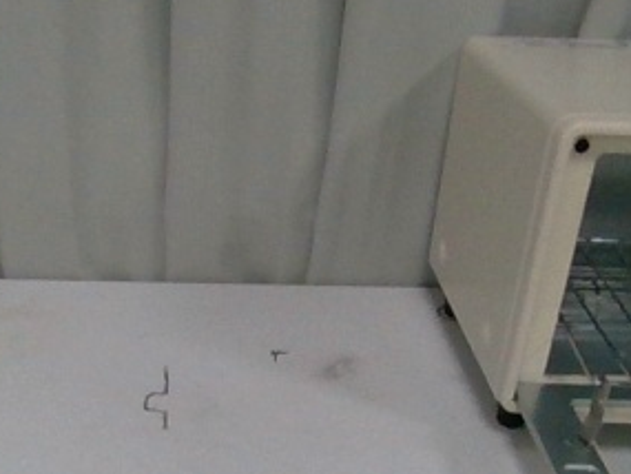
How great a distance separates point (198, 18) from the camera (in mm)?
598

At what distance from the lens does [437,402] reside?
58.5 cm

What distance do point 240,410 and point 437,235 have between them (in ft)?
0.677

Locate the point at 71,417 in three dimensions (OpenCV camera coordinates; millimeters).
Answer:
(-152, 112, 532)

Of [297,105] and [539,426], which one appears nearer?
[539,426]

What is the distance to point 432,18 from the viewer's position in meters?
0.618

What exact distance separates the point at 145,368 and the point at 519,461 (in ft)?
0.816

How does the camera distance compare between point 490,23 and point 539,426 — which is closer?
point 539,426

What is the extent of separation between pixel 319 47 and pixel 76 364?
271mm

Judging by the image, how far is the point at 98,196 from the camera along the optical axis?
0.650m

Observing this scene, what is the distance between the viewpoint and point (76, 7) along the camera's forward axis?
0.591 metres

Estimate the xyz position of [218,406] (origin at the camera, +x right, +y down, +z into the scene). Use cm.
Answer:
(-6.3, 10.9, 56.0)

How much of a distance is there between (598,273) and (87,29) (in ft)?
1.312

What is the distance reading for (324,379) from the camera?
1.965ft

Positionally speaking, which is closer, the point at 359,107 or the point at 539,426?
the point at 539,426

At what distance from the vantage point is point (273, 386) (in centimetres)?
58.5

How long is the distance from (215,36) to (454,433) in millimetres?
303

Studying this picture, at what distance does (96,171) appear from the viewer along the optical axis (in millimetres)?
642

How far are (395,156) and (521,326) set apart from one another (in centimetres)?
19.1

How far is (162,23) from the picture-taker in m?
0.602

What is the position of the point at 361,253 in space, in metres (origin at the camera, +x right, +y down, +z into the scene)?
(0.035, 0.014, 0.693)
